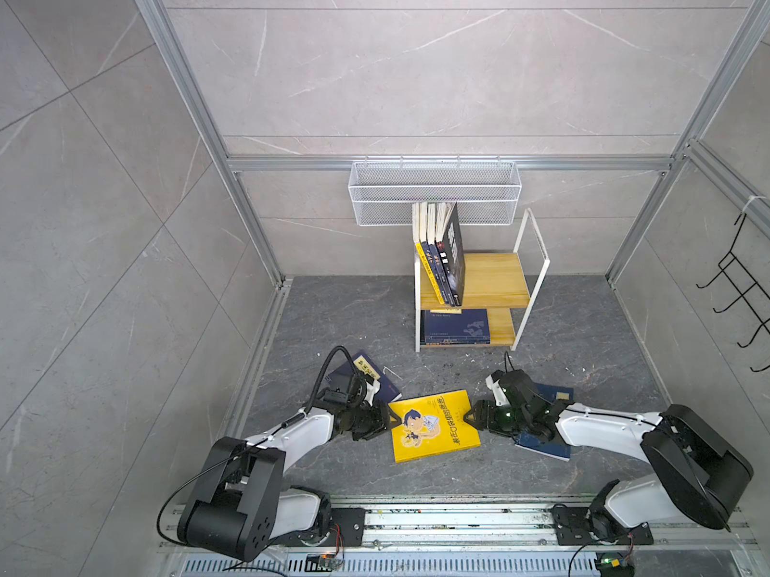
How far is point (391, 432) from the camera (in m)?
0.863
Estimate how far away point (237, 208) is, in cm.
101.9
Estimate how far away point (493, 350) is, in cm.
104.1
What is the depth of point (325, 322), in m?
1.109
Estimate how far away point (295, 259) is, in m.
1.216
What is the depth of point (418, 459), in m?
0.841
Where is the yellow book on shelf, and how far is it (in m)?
(416, 209), 0.802 m
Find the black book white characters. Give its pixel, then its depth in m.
(449, 245), 0.802 m
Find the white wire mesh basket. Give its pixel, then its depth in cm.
(494, 190), 92.5 cm
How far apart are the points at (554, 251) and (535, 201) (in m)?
0.212
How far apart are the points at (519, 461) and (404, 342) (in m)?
0.452
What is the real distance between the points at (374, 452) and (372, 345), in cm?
31.6
